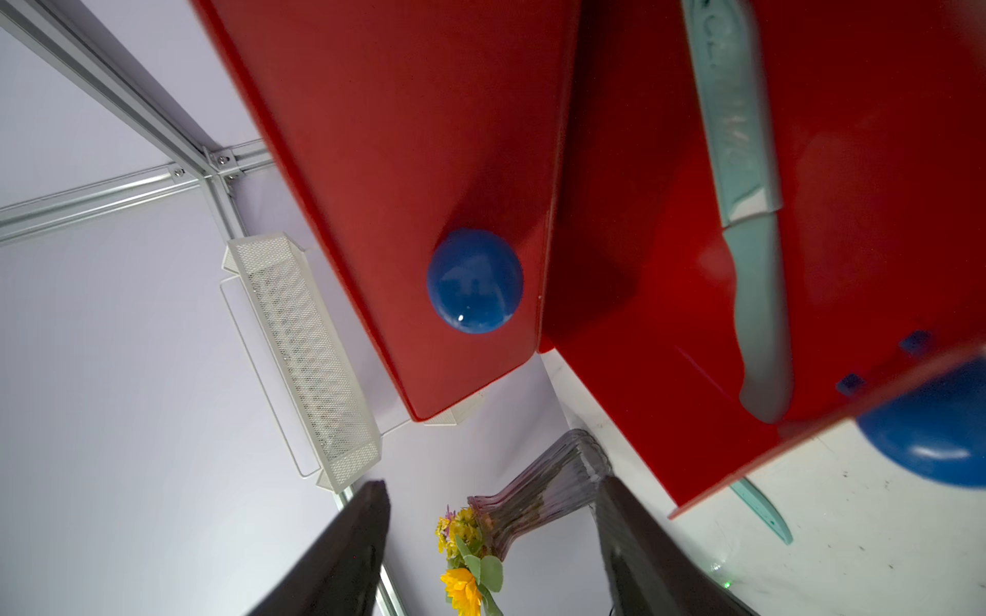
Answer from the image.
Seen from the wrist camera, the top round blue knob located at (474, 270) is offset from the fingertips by five millimetres to the left.
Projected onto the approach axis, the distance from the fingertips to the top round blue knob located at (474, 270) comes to thirty-four millimetres.
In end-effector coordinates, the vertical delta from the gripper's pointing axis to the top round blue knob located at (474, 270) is forty-nine millimetres up.
